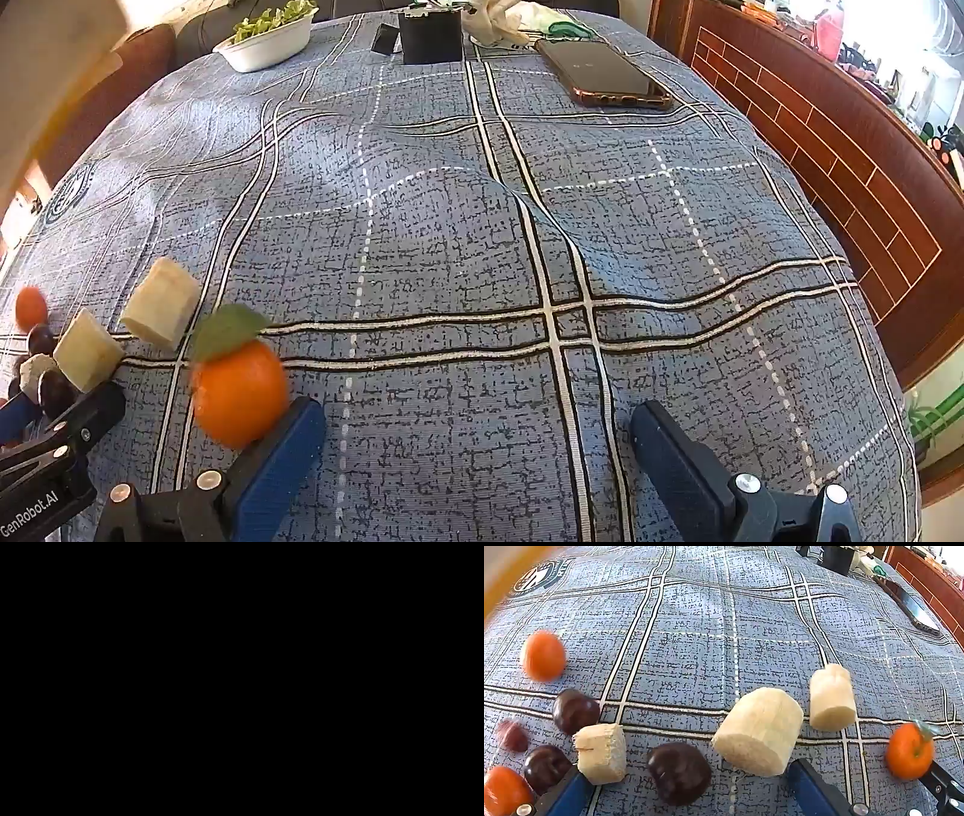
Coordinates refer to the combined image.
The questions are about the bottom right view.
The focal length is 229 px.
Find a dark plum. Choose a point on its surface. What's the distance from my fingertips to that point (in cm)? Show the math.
Where the fingertips would meet: at (692, 753), depth ≈ 13.1 cm
Dark plum: at (679, 773), depth ≈ 9.4 cm
Ahead = object depth − fingertip depth = 9.4 − 13.1 = -3.7 cm
Right of the fingertips ≈ -0.6 cm
Down from the fingertips ≈ 0.0 cm
Straight-line distance = √(ahead² + right² + down²) = √((-3.7)² + (-0.6)² + 0.0²) = 3.7 cm
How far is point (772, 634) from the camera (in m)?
0.173
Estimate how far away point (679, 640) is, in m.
0.169
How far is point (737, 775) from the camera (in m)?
0.110
